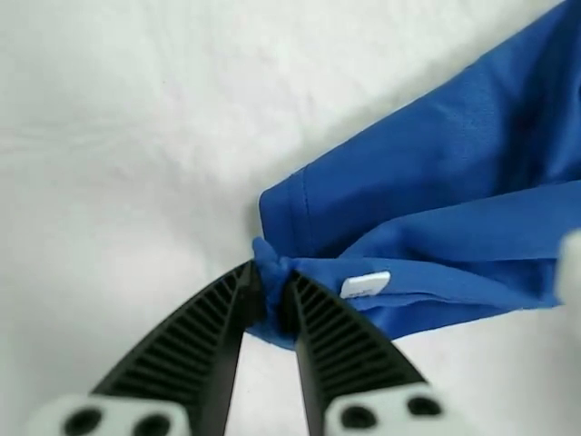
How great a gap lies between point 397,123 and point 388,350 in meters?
0.10

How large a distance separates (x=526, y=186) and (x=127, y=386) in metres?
0.15

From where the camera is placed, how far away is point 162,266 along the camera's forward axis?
0.632ft

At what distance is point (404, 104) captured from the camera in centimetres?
17.0

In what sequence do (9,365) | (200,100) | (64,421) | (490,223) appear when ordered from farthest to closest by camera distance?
(9,365) > (200,100) > (490,223) > (64,421)

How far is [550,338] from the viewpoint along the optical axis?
18.4cm

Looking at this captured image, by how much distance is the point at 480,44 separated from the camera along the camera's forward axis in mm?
164

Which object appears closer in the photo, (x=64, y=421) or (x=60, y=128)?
(x=64, y=421)

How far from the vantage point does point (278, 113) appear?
0.573ft

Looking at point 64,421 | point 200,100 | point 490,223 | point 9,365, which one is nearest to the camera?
point 64,421

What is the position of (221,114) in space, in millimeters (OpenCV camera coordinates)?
(-29, -44, 177)

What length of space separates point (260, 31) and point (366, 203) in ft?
0.27

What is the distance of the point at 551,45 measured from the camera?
155 millimetres

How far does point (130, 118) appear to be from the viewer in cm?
18.0

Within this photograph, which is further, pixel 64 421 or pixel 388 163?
pixel 388 163

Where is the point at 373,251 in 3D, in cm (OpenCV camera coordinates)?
(3.2, 1.3, 15.7)

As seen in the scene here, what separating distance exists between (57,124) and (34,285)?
0.258 feet

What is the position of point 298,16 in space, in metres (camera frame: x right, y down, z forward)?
(0.003, -0.081, 0.167)

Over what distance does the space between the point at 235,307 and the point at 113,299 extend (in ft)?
0.37

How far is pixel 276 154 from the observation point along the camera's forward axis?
178 millimetres

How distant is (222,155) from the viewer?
0.18 metres

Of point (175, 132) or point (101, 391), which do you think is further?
point (175, 132)

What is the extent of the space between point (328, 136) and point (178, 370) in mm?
118
